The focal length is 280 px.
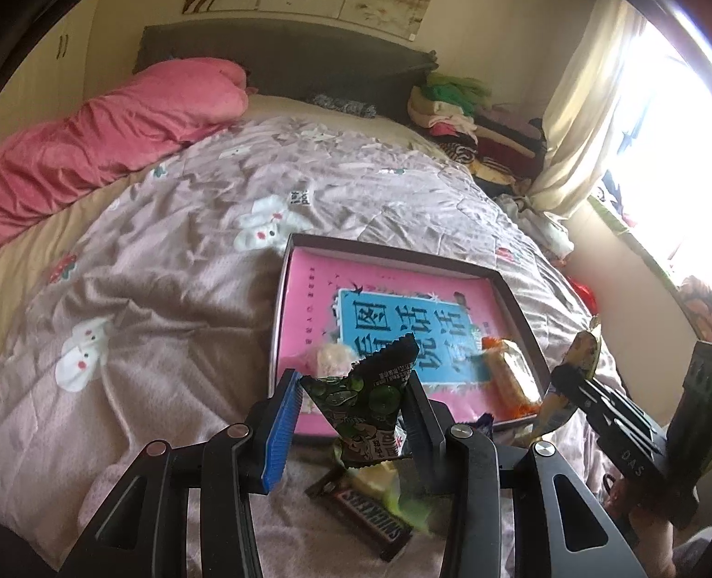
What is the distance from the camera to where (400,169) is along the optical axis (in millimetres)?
748

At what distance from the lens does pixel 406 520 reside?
0.153 m

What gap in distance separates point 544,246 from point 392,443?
61.05 inches

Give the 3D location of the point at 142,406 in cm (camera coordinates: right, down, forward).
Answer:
(-16.3, 8.7, 15.7)

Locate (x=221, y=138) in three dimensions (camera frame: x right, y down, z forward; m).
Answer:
(-0.349, -0.401, 0.611)

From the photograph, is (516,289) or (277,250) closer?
(277,250)

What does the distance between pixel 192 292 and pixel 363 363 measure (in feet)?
0.643

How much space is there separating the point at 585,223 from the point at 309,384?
2.024 metres

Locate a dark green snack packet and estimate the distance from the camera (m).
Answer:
(366,403), 0.106 m

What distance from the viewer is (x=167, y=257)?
27.0 cm

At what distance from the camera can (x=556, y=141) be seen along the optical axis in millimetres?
1339

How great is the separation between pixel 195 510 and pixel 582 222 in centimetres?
211.0

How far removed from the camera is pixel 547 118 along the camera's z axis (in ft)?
4.523

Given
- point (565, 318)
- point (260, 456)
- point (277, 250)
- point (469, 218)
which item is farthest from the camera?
point (469, 218)

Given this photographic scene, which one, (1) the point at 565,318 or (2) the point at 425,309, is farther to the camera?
(1) the point at 565,318

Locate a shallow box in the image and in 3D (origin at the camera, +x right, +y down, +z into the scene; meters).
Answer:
[481, 303], at (0.174, 0.019, 0.366)

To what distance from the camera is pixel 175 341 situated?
21.8cm

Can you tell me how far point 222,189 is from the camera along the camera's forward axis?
409mm

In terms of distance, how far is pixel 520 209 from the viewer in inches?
57.59
